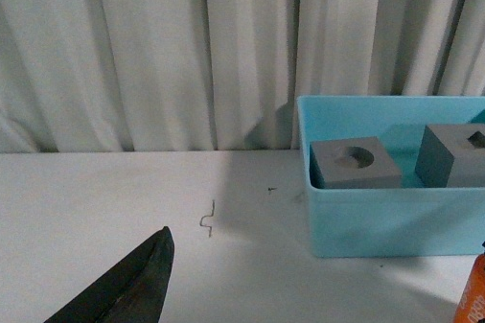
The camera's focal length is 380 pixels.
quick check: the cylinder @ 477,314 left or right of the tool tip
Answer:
right
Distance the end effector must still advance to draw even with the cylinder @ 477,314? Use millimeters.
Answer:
134 mm
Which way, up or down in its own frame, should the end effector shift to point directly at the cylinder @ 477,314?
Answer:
down
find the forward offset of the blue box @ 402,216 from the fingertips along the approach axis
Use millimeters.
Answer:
232 mm
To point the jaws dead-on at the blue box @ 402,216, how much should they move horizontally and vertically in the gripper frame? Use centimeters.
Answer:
right 11.1 cm, down 18.4 cm
